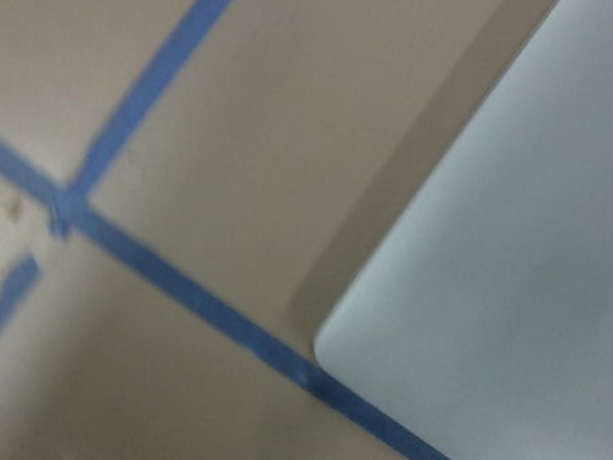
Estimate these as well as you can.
- What's the length of the vector from the surface at [95, 333] to the surface at [325, 216] in cm? Roughly is fine.
= 10
- Tell me if the surface at [325, 216] is nearer to the camera than 18 cm. Write 1 for yes and 0 for no.
= 0
- Let me check the distance from the surface at [146, 299] to the surface at [510, 40]. In cm, please. Roughly is fine.
= 17
- Checking: how far is the surface at [95, 333] from my camera right now in cm? Roughly is fine.
= 24
